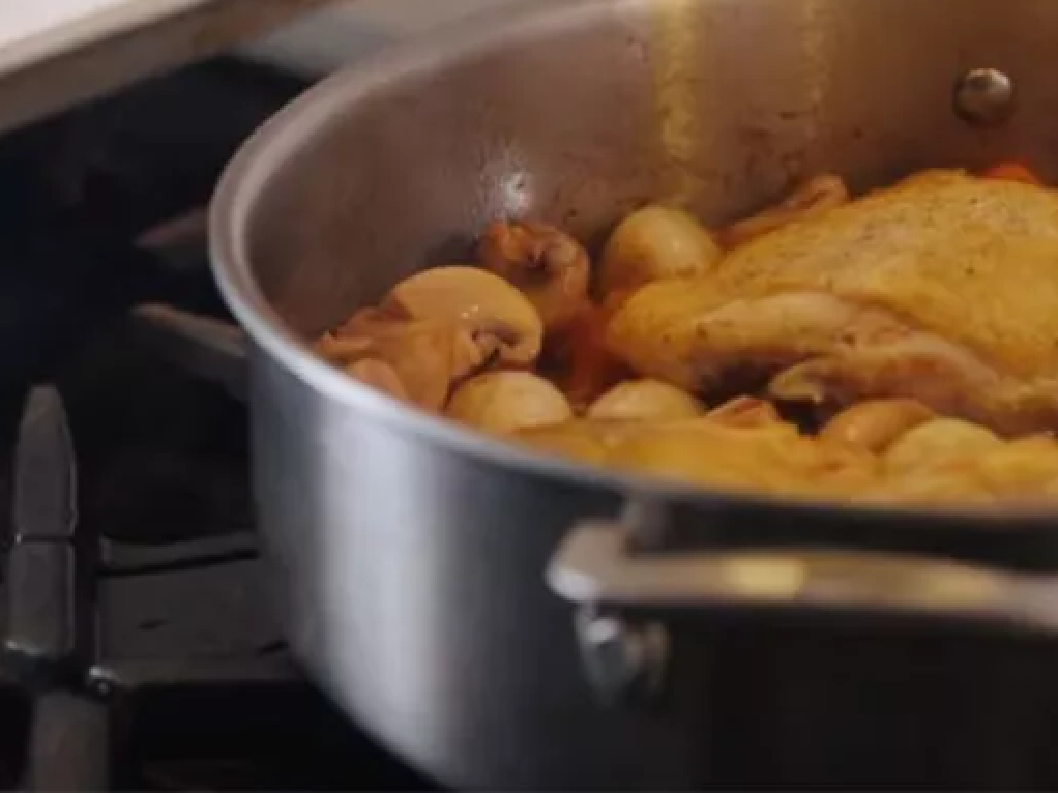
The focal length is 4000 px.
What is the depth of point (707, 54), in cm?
83.6
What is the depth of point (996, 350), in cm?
77.7
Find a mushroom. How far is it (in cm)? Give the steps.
Pixel: (406, 355)
Edge pixels: (319, 340), (483, 365)
Size in pixels = sqrt((483 - 319)^2 + (365 - 340)^2) = 166 px
Actual size: about 3.2 cm
Depth = focal length * actual size / size in pixels = 4000 * 3.2 / 166 = 77.1 cm
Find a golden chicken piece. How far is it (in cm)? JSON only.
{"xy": [905, 307], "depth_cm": 77.8}
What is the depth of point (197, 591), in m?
0.749
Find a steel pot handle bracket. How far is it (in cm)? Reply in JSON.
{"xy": [864, 595], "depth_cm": 59.6}
